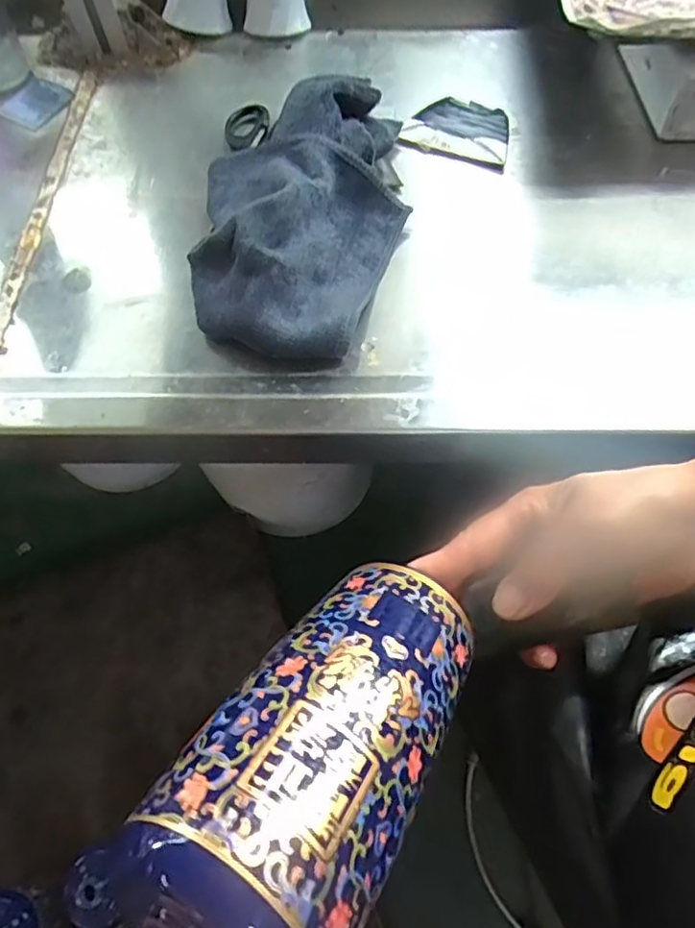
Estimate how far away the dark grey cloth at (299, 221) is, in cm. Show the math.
Edges: (317, 75), (317, 364)
Real size ≈ 19.3 cm
Size in pixels = 364 − 75 = 289 px
Focal length ≈ 600 px
Distance from the camera = focal length × real size / size in pixels = 600 × 19.3 / 289 = 40.1 cm
